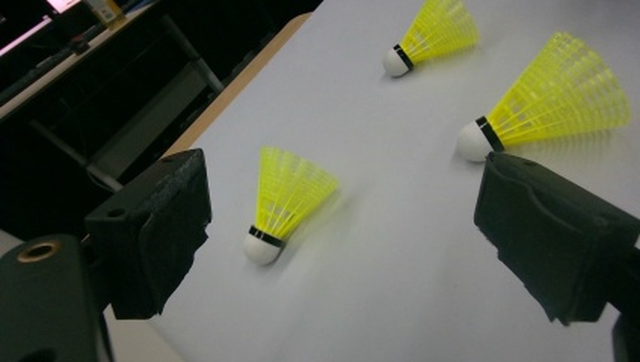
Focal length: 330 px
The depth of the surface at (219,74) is 212.9 cm.
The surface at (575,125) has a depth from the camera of 18.3 cm.
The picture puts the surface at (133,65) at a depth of 154.7 cm.
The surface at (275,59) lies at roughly 50.3 cm from the camera.
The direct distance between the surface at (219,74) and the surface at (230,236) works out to 207.1 cm.
